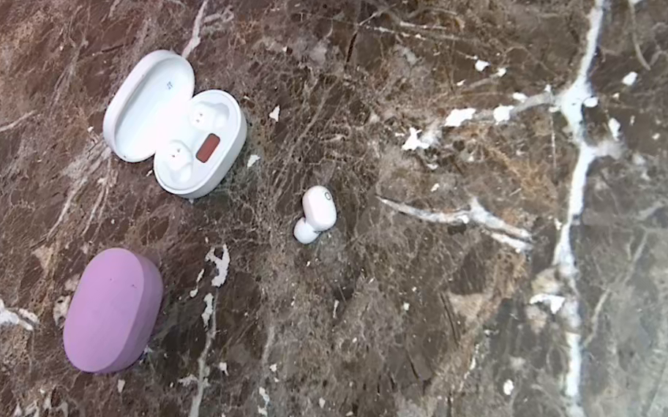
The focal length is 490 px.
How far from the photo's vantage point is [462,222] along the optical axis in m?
0.238

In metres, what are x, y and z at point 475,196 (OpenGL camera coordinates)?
(0.067, 0.005, -0.240)

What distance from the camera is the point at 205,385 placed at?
247 millimetres

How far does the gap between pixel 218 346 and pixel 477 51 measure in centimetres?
19.5

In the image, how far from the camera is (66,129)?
313 mm

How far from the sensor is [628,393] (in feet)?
0.672

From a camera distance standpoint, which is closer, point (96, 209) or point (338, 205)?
point (338, 205)

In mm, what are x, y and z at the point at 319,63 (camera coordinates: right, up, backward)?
(-9, 77, -281)

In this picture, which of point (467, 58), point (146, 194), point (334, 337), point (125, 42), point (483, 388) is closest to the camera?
point (483, 388)

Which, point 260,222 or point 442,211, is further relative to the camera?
point 260,222

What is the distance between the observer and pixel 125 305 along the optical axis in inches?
9.49

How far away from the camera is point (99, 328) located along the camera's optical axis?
0.240m

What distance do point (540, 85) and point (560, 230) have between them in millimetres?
68

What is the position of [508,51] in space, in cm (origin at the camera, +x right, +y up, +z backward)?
(8.8, 7.4, -25.6)

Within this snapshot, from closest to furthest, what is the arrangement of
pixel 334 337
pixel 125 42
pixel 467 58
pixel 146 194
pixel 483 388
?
pixel 483 388 < pixel 334 337 < pixel 467 58 < pixel 146 194 < pixel 125 42

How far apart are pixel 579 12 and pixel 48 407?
340mm

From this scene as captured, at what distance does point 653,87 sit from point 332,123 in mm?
151

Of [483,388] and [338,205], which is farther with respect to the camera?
[338,205]

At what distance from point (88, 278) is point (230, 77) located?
5.23 inches

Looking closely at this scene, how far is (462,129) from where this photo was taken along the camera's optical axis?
0.250 meters

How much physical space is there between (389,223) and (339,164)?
4.1 cm

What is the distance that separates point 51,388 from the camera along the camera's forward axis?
267 millimetres

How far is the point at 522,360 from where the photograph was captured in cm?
21.7
